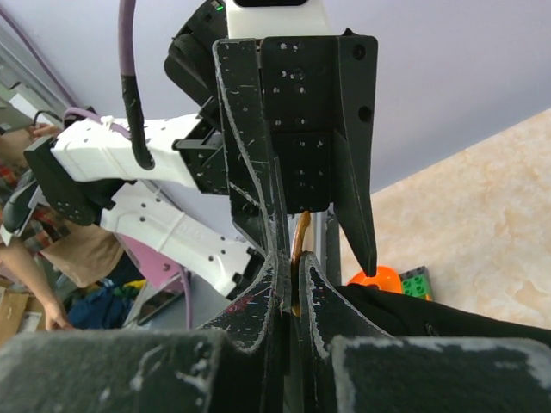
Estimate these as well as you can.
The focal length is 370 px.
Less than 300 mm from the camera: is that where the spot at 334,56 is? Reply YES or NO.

YES.

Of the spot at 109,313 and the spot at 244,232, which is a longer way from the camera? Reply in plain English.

The spot at 109,313 is more distant.

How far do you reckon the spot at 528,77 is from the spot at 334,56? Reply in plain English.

They're about 613 mm apart.

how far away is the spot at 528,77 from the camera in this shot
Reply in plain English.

I'd estimate 615 mm.

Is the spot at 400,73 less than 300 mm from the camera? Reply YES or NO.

NO.

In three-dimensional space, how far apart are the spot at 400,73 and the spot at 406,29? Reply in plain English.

Roughly 72 mm.

